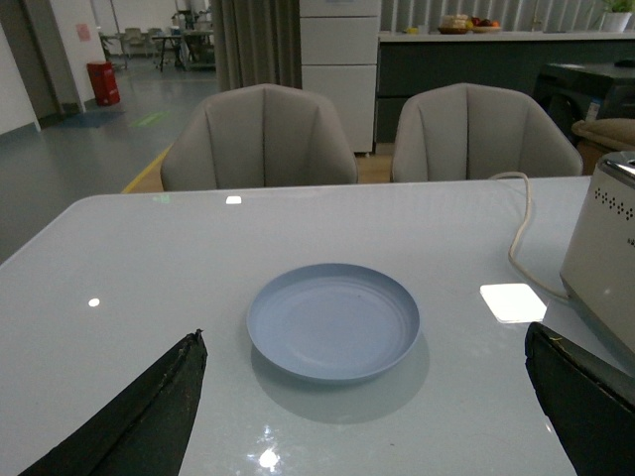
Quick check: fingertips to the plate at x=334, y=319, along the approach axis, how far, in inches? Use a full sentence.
Projected onto the approach axis, the distance from the fingertips to the plate at x=334, y=319 comes to 11.4 inches.
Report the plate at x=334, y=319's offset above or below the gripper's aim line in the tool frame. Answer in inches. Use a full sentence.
The TCP, moving up or down in the tool frame to center on the plate at x=334, y=319, needs to go 9.8 inches down.
